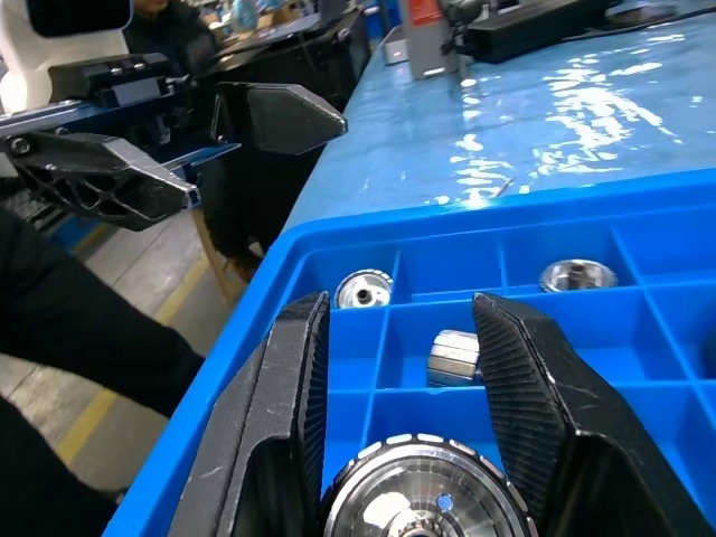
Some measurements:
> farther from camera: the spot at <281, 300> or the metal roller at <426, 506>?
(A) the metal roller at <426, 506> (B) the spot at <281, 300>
(B)
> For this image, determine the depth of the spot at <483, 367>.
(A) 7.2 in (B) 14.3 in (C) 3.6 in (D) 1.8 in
(C)
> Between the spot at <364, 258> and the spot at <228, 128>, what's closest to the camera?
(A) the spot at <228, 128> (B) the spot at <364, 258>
(A)
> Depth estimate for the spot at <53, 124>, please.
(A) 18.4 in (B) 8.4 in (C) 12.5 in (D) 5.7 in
(D)
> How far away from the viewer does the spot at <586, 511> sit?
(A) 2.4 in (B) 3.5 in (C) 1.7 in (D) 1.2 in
(A)
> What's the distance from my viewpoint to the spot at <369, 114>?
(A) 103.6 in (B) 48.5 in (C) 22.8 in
(C)
